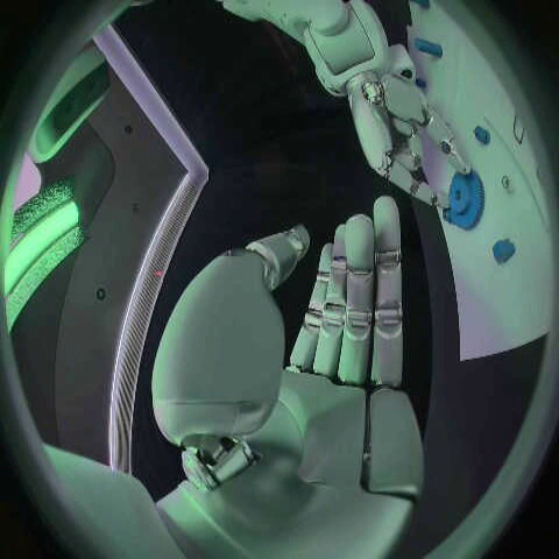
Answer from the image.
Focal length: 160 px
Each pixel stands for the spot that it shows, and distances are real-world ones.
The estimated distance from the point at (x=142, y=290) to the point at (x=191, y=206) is 683 millimeters.
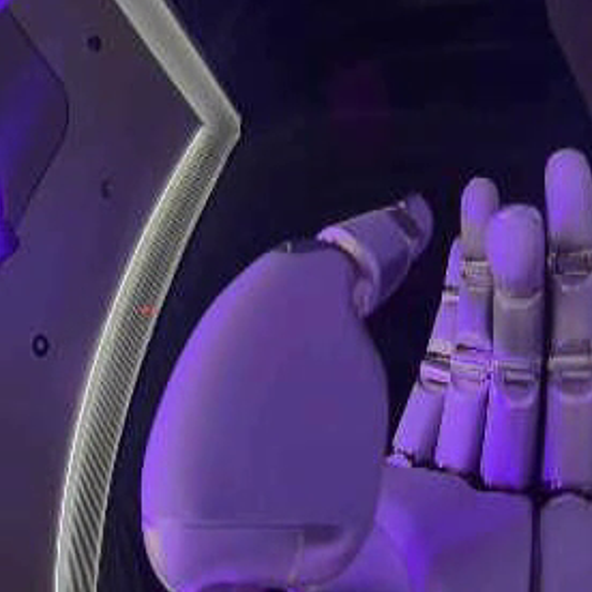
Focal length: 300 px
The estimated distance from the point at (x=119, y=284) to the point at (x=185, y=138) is 652 millimeters.
